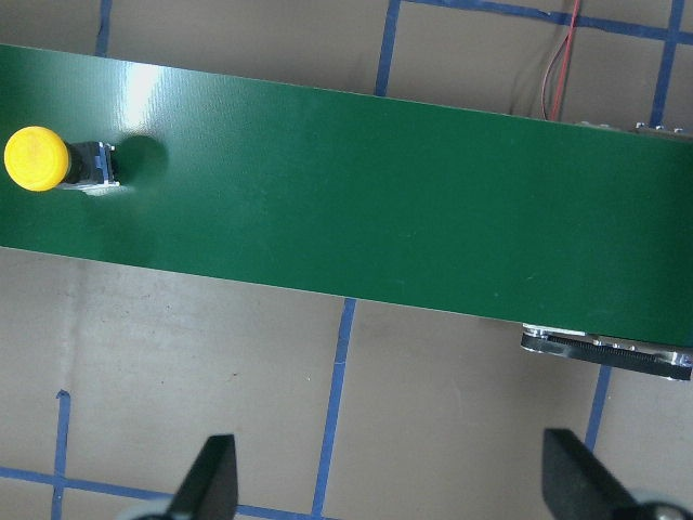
Under 6.6in from my fingertips to the yellow button near (x=36, y=159)? Answer yes or no.
Answer:
No.
